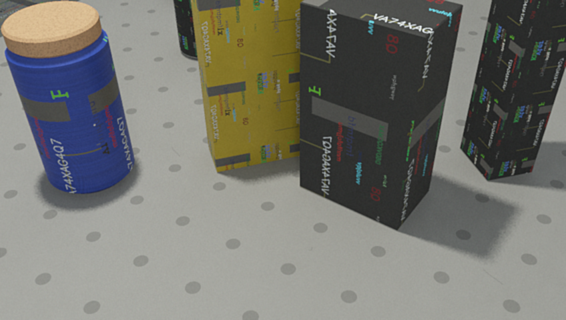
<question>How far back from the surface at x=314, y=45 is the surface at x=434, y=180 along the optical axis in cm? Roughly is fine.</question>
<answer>About 9 centimetres further away.</answer>
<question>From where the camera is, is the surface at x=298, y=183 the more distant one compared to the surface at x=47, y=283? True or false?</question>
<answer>true</answer>
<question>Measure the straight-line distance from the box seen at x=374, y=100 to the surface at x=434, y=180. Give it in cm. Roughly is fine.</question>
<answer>Straight line: 13 centimetres.</answer>
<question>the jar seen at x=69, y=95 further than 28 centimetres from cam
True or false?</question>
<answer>true</answer>
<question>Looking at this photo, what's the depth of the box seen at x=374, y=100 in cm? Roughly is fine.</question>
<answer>40 centimetres, roughly.</answer>
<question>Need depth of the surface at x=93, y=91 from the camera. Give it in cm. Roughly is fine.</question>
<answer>44 centimetres from the camera.</answer>
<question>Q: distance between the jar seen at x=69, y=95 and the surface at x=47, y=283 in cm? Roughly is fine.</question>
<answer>approx 14 centimetres</answer>
